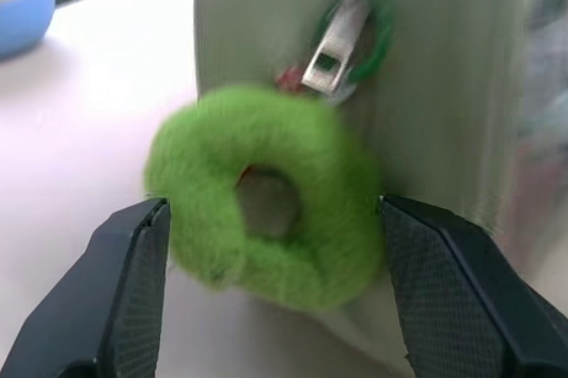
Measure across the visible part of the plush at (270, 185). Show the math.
Real span: about 4.6 cm
Opposite edges: (245, 289), (293, 96)
Apparent span = sqrt((293 - 245)^2 + (289 - 96)^2) = 199 px
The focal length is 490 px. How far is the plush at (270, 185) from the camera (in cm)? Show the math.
Distance = focal length * real span / apparent span = 490 * 4.6 / 199 = 11.3 cm
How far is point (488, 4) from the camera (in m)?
0.087
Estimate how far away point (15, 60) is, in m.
0.484
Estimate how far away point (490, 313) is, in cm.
6.3
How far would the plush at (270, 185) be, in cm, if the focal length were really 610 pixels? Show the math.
Distance = focal length * real span / apparent span = 610 * 4.6 / 199 = 14.1 cm
